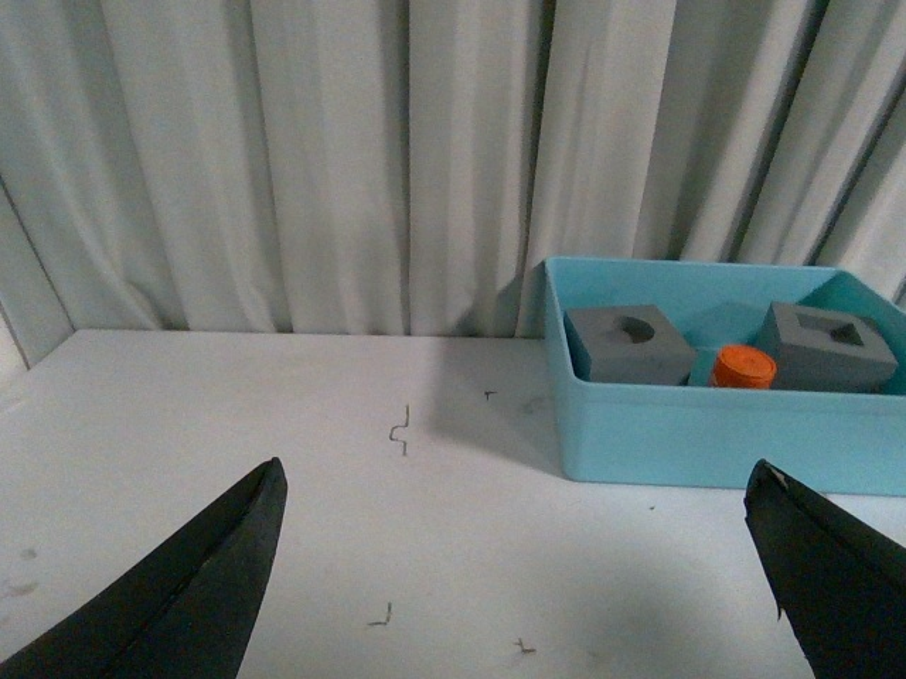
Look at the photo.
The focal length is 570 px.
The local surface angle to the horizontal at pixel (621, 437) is 85 degrees.
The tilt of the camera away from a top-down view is 59 degrees.
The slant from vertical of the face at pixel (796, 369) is 2 degrees.
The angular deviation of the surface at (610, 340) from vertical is 85 degrees.
